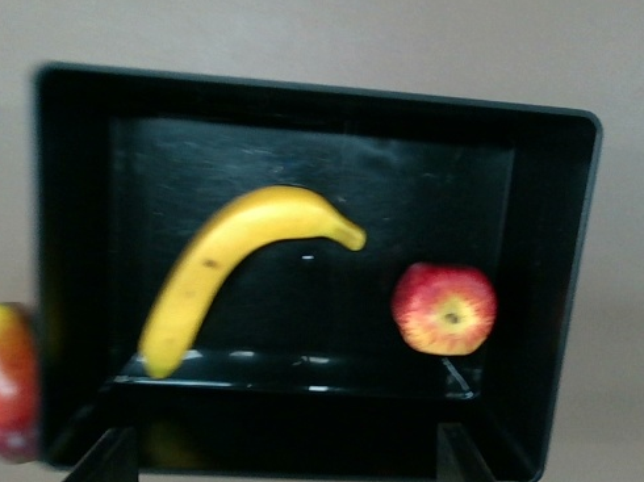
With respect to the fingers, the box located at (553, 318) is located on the right.
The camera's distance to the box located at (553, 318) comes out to 325mm.
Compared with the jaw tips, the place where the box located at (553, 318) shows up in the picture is higher.
